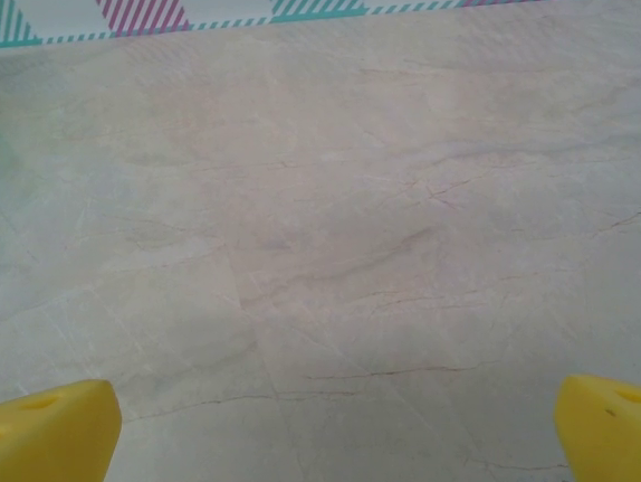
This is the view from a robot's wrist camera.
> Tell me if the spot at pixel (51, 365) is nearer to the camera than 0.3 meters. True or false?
True
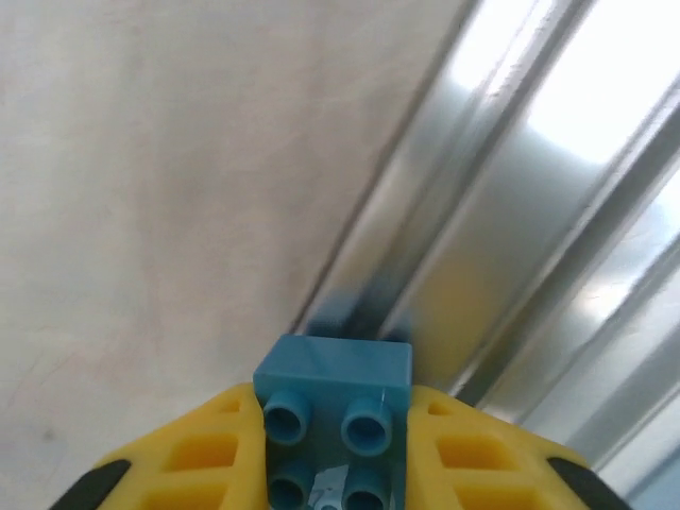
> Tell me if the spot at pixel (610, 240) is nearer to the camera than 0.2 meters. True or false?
True
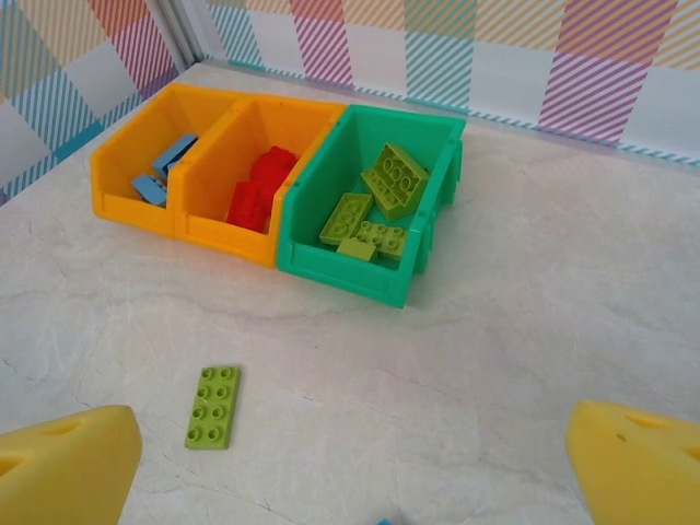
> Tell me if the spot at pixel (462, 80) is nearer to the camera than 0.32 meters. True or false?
False
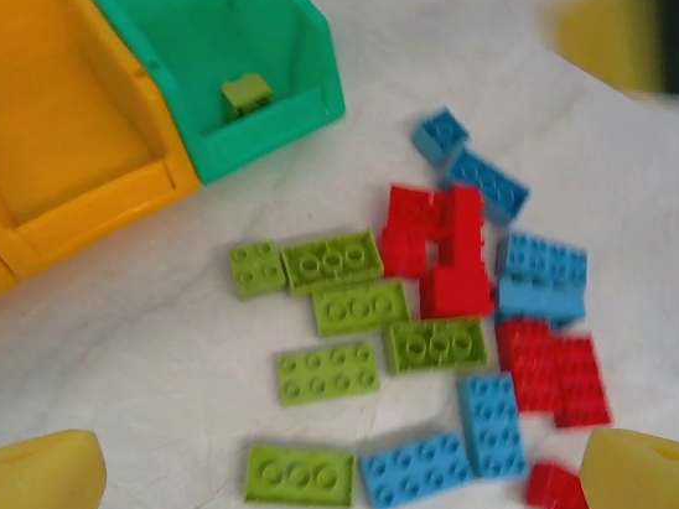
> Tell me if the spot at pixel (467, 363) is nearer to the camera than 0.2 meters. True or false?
False
